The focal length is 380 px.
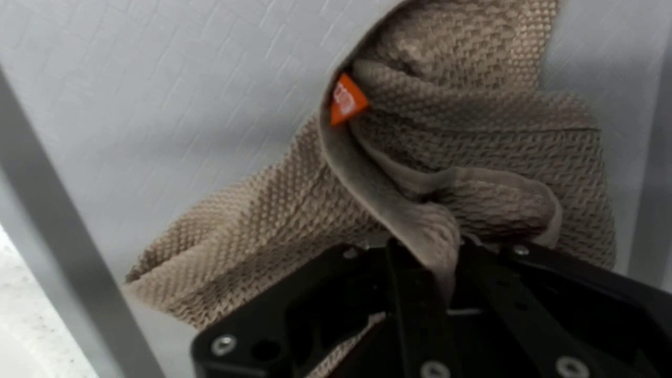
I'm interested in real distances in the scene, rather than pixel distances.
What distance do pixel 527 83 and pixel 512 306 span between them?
0.106 m

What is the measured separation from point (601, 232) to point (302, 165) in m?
0.126

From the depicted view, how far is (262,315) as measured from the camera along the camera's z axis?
3.65 inches

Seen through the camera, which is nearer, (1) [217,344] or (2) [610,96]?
(1) [217,344]

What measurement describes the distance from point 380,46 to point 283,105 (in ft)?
0.149

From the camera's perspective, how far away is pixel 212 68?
0.151m

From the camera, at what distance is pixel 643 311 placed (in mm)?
94

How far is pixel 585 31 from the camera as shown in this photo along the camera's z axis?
0.522ft

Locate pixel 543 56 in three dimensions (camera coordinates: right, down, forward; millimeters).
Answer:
(86, -54, 161)

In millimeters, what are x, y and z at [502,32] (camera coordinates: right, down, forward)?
(64, -60, 151)

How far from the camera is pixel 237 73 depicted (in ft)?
0.500

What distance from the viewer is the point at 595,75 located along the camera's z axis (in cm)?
16.7

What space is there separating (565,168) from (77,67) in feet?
0.636

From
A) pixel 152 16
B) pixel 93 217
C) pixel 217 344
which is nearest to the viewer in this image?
pixel 217 344

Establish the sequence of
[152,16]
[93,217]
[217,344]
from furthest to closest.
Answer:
[93,217] → [152,16] → [217,344]

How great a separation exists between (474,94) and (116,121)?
0.144 metres

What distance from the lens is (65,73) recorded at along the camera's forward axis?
5.76 inches

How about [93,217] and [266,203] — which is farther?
[93,217]

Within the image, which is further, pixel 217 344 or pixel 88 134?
pixel 88 134

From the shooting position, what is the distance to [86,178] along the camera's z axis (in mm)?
164

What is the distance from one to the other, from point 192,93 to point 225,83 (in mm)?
14

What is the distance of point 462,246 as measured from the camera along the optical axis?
0.414 feet

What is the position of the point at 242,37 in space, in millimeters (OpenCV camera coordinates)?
(-37, -57, 147)
